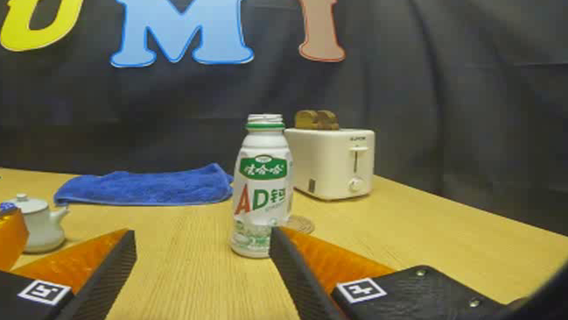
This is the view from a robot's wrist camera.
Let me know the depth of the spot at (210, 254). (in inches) 11.4in
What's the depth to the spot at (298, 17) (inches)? 24.0in
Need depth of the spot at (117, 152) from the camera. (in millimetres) 537mm
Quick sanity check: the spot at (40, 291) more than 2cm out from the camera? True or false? True
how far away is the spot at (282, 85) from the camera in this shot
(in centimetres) 62.9cm
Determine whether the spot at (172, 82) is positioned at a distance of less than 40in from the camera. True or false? True
